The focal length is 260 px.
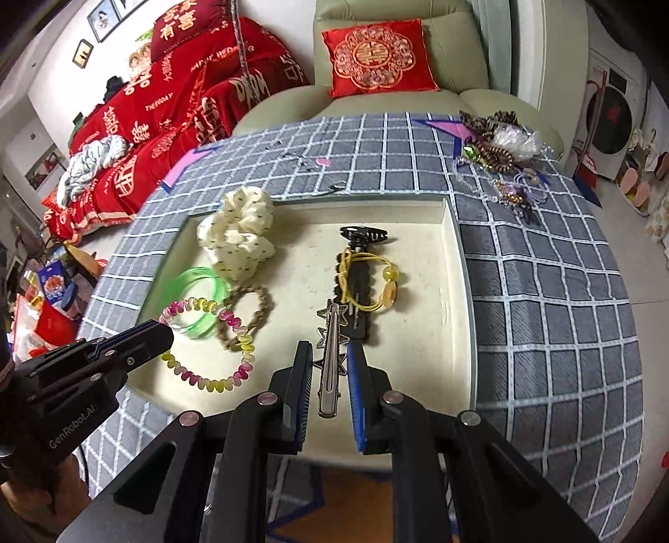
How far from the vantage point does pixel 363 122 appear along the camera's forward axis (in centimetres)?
37.3

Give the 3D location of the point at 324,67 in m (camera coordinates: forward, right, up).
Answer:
(0.808, -0.015, 0.940)

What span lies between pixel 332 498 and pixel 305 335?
0.13 meters

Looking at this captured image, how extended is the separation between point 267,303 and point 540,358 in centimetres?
23.3

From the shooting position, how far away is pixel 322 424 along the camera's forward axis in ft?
0.52

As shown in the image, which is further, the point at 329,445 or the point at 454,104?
the point at 454,104

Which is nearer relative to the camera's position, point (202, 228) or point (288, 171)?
point (202, 228)

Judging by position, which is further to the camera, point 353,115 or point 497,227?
point 353,115

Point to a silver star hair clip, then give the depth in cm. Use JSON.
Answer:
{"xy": [330, 347], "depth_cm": 12.1}

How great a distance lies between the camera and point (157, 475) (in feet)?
0.15

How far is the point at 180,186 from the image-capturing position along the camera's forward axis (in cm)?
40.0

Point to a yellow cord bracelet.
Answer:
[364, 276]

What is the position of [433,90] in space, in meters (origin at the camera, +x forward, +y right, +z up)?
(0.654, 0.375, 0.691)

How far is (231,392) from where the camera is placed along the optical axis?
7.20 inches

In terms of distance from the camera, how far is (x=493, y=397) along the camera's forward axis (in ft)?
0.47

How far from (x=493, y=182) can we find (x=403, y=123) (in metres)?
0.19

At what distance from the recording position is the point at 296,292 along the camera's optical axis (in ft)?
0.71

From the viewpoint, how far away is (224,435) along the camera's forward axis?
6.5 centimetres

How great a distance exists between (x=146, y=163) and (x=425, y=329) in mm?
1421
